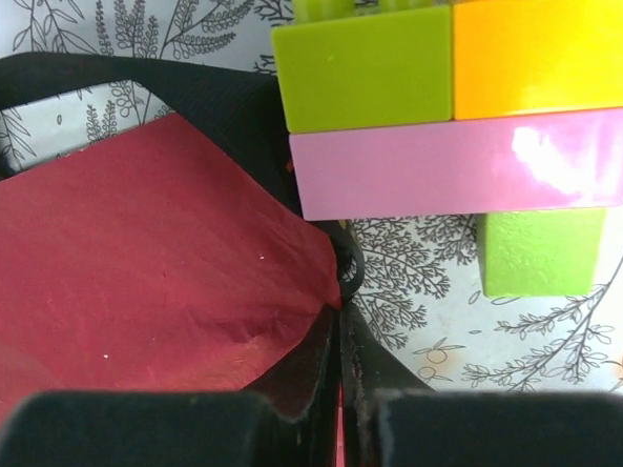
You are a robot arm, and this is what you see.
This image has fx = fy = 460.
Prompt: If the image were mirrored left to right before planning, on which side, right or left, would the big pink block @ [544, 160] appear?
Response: left

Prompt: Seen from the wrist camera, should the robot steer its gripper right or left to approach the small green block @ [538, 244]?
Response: right

